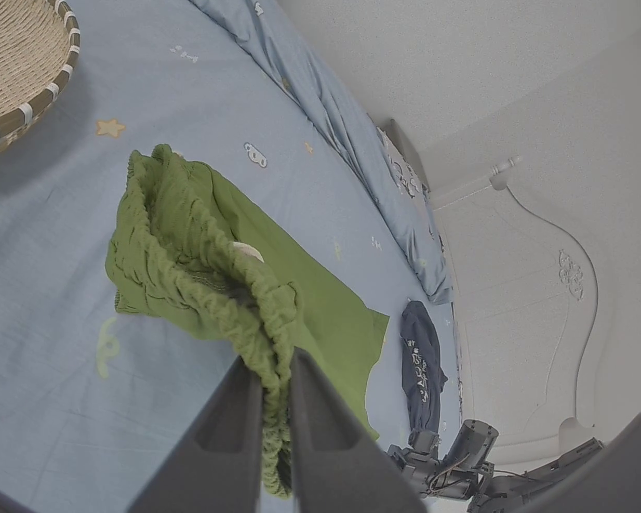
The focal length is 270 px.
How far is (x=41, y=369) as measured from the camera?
0.135 meters

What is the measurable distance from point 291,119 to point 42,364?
1.954 feet

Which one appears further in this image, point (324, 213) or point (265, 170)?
point (324, 213)

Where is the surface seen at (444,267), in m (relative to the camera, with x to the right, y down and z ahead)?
(0.430, 0.048, 0.922)

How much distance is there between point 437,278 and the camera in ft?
2.967

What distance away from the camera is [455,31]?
46.07 inches

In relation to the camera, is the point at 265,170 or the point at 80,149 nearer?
the point at 80,149

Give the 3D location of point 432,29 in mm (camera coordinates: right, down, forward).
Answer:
(712, -1235, 1173)

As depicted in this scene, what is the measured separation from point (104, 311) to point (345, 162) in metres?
0.663

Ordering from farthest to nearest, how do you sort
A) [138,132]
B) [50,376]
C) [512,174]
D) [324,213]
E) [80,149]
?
[512,174]
[324,213]
[138,132]
[80,149]
[50,376]

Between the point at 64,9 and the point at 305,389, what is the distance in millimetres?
359

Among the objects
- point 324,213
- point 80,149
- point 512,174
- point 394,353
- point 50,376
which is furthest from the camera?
point 512,174

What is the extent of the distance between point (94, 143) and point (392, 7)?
1.642m

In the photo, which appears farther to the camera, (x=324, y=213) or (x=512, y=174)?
(x=512, y=174)

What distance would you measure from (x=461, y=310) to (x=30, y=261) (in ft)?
4.655

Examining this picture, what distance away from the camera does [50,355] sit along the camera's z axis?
0.143m

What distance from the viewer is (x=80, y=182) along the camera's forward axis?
7.27 inches

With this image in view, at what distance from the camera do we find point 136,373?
200 millimetres

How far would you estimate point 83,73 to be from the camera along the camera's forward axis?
0.189 meters

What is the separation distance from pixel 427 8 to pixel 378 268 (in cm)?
148.7

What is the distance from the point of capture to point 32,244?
0.472 ft

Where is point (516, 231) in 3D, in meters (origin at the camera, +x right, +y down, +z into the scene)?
(0.950, -0.083, 1.183)

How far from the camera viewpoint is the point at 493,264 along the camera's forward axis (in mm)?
1205
